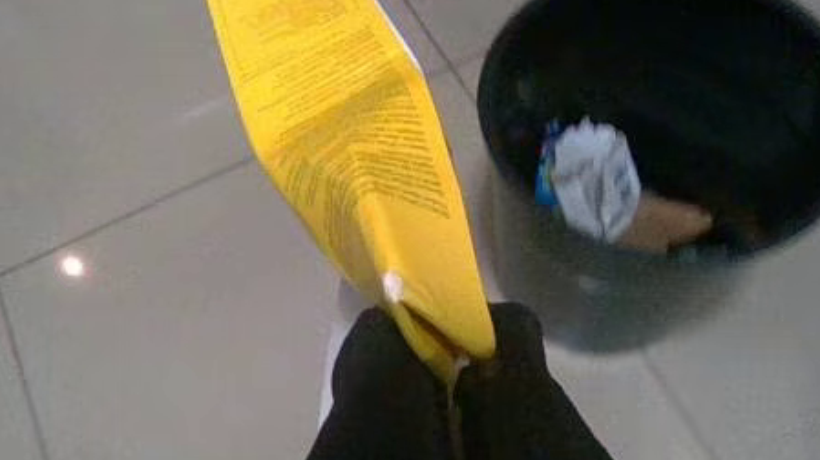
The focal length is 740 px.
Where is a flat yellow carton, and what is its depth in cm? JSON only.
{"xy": [333, 108], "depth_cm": 12.1}
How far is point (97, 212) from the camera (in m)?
0.815
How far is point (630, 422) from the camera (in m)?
0.674
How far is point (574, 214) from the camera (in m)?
0.663
